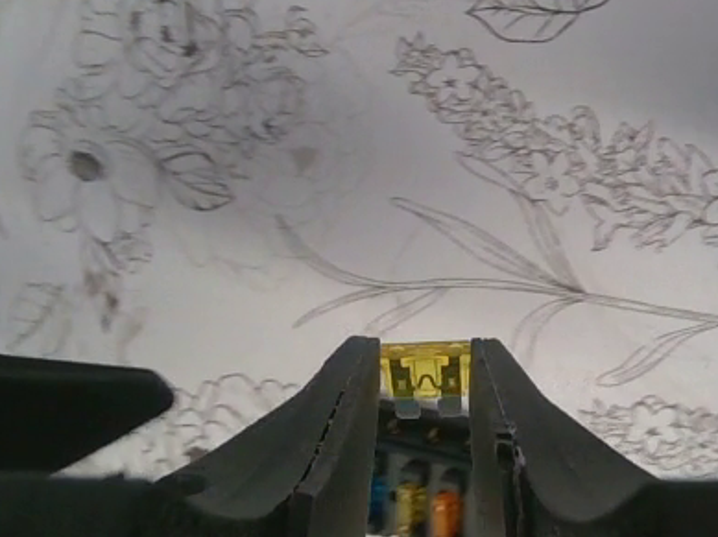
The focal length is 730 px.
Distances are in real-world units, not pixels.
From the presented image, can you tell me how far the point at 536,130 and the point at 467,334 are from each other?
8.1cm

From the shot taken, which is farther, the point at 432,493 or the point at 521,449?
the point at 432,493

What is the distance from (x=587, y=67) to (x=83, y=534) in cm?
24.3

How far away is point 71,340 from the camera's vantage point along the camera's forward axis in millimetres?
392

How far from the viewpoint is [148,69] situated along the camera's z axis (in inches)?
13.61

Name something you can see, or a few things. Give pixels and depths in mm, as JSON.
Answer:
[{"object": "fuse box", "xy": [423, 502], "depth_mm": 257}, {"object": "small yellow fuse", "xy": [427, 373], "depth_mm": 152}]

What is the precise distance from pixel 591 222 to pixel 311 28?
13.9cm

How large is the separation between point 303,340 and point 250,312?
0.030 metres

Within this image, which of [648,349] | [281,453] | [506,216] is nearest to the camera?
[281,453]

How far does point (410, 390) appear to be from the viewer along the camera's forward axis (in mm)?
154

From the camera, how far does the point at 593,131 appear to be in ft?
0.805

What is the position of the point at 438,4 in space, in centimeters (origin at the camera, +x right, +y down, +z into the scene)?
(3.0, -9.9, 27.0)

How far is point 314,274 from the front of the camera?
12.21 inches

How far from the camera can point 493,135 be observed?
26.4 centimetres

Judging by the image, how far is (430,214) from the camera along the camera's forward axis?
280 mm

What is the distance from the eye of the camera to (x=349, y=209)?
29.8cm

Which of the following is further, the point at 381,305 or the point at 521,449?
the point at 381,305

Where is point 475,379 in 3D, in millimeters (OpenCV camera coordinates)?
(21, 20, 128)
